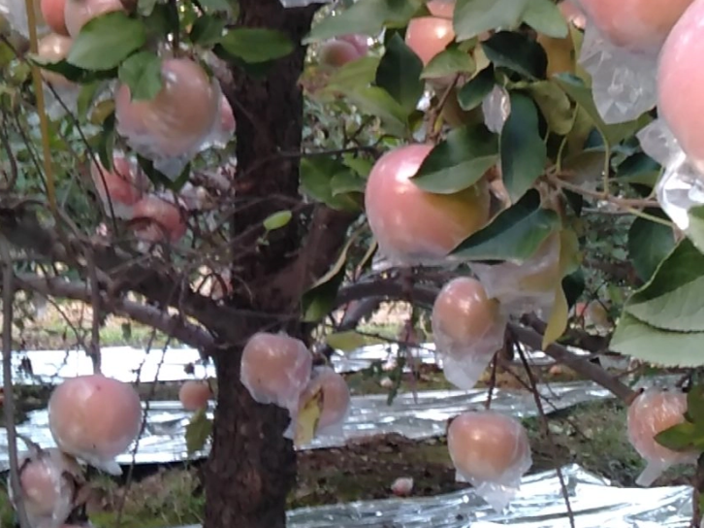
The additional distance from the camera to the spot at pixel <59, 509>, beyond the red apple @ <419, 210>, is 14.6 in.
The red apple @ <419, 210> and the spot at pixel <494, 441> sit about 18.6 in from each other.
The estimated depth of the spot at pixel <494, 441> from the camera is 44.8 in.
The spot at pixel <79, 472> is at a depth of 44.6 in.
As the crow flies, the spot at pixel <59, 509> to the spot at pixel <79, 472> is 1.6 in.
